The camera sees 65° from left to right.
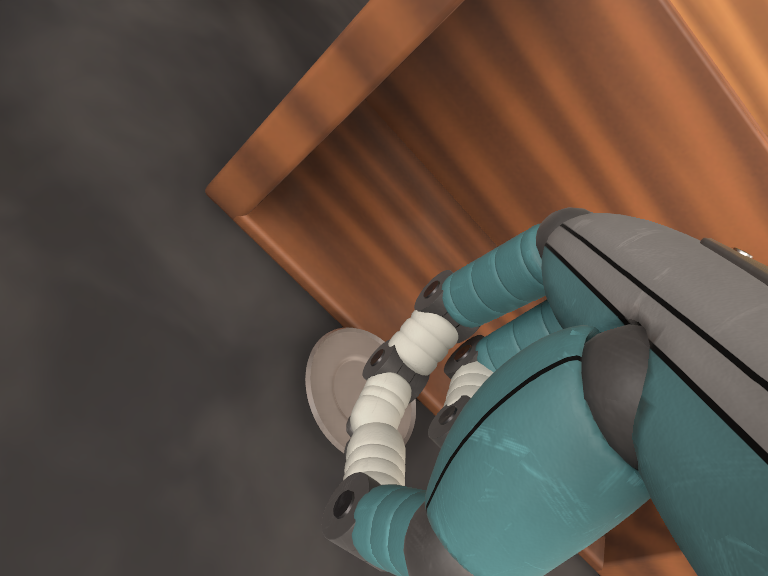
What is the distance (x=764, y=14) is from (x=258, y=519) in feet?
1.476

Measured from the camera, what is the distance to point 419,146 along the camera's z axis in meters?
0.276

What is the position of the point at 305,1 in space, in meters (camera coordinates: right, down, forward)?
(-0.037, -0.135, 0.287)

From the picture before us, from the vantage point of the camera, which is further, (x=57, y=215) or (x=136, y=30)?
(x=136, y=30)

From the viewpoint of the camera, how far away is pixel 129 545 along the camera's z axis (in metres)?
0.134

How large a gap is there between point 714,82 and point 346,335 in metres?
0.163

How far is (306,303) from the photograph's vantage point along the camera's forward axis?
0.662 ft

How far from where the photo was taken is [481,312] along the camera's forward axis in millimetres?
137

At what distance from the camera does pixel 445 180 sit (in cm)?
28.2

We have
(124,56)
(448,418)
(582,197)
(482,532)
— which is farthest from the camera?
(582,197)

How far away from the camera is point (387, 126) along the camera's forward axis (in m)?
0.274

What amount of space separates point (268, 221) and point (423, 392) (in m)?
0.079

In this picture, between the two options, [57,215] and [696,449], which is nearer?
[696,449]

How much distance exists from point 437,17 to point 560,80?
0.119 meters

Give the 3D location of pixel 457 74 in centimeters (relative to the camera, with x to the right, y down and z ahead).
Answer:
(3.0, -8.8, 25.1)

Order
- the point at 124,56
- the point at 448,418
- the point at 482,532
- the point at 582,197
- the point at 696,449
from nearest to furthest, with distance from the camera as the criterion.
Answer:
1. the point at 696,449
2. the point at 482,532
3. the point at 448,418
4. the point at 124,56
5. the point at 582,197

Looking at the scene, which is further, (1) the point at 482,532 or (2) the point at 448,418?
(2) the point at 448,418

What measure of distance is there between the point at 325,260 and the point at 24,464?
108 millimetres

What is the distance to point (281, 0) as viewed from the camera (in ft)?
0.896

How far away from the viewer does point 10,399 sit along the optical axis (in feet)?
0.431

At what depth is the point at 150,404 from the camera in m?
0.151

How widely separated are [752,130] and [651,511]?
0.496 feet

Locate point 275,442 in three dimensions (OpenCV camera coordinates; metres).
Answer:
(-0.031, 0.043, 0.170)
